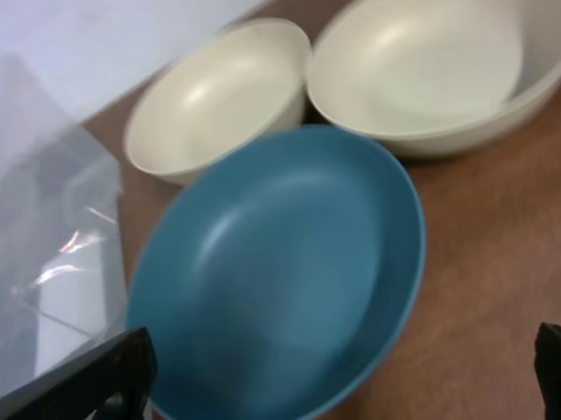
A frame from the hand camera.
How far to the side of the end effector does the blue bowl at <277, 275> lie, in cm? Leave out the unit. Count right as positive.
-4.2
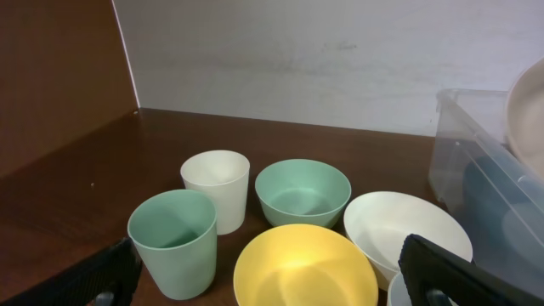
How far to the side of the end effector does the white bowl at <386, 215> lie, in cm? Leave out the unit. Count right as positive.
14.1
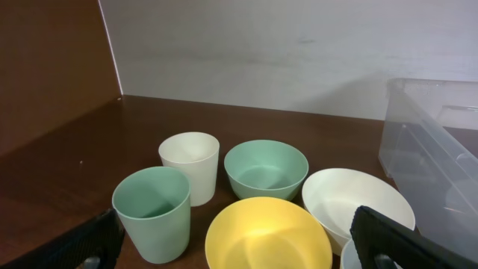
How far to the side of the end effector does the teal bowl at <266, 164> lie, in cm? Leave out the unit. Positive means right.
4.4
